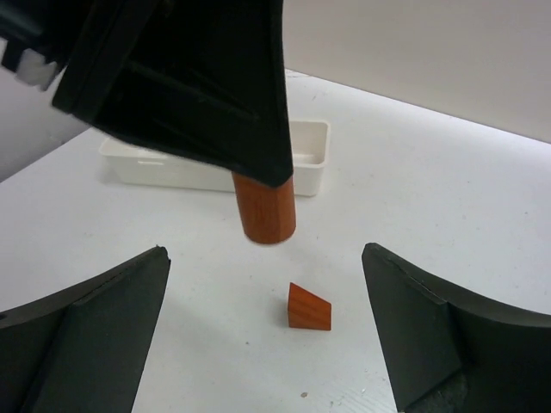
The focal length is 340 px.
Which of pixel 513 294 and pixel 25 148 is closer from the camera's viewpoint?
pixel 513 294

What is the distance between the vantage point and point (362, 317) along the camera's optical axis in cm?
33.9

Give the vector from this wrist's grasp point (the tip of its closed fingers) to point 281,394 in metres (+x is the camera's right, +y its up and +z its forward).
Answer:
(0.009, -0.144, 0.148)

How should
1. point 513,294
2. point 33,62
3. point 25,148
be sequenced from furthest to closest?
point 25,148 > point 513,294 > point 33,62

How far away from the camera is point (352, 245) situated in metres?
0.397

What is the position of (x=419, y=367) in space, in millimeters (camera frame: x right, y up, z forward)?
(38, -43, 91)

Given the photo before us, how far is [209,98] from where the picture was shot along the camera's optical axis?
113mm

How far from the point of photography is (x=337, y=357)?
0.315m

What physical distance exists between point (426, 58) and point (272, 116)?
499mm

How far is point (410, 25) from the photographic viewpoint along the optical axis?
504mm

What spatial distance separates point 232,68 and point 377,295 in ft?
0.315

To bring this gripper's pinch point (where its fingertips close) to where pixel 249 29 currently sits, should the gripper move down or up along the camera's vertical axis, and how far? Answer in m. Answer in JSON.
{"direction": "up", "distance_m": 0.073}

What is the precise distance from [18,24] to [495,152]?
0.556 m

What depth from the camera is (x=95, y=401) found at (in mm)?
90

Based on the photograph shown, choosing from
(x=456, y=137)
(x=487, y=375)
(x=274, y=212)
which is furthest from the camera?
(x=456, y=137)

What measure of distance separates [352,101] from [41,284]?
0.532m

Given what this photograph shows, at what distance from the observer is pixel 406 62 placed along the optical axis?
21.31 inches

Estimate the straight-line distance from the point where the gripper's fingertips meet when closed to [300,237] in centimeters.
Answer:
26.4

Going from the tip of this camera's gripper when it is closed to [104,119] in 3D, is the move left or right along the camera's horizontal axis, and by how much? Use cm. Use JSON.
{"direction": "left", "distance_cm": 4.5}

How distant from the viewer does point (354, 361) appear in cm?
31.2

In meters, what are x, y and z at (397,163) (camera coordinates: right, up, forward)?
(0.171, 0.064, 0.484)

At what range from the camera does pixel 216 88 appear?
0.111 m

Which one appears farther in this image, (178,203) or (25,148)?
(25,148)

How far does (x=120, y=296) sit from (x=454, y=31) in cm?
55.2

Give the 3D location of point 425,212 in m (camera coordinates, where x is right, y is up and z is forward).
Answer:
(0.185, -0.004, 0.423)

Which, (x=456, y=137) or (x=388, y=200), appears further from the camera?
(x=456, y=137)

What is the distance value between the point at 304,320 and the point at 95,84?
28.3 centimetres
